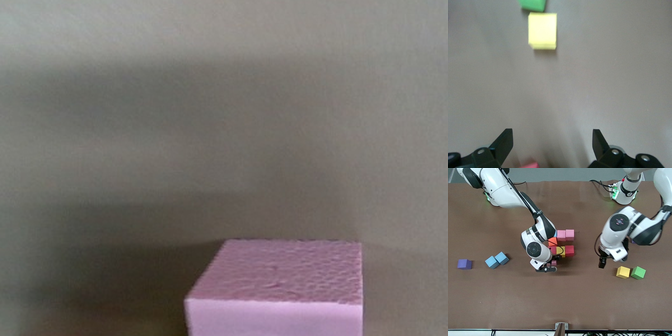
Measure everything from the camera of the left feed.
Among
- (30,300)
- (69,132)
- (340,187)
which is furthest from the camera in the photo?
(30,300)

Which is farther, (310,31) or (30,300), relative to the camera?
(30,300)

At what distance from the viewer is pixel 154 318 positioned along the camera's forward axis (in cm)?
23.6

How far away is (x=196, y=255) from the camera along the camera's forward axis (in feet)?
0.729

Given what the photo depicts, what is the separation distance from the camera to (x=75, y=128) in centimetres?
22.2

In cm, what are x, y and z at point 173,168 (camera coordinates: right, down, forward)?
(-2.1, 0.0, 21.5)

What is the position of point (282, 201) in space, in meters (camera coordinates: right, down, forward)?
(0.025, 0.014, 0.206)

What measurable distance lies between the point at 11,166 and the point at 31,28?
6.3cm

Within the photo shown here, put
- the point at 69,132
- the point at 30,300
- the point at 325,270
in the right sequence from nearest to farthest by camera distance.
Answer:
the point at 325,270 < the point at 69,132 < the point at 30,300

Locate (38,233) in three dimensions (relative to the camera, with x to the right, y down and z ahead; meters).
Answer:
(-0.087, 0.031, 0.240)

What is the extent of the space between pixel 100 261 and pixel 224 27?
0.122m

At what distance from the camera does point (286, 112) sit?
19.7 cm

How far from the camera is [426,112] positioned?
18.3cm

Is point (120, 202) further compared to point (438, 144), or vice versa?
point (120, 202)

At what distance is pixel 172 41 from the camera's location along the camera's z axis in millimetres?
202

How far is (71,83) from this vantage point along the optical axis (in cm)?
21.8

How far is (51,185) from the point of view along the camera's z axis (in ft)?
0.762

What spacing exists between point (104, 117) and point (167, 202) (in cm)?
4.5

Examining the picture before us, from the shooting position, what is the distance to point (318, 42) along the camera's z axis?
0.616 feet

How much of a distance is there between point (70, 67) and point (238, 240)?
103 mm

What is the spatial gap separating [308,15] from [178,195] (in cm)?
9.2

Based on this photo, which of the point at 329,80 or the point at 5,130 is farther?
the point at 5,130

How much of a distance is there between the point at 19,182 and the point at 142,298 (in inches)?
3.09
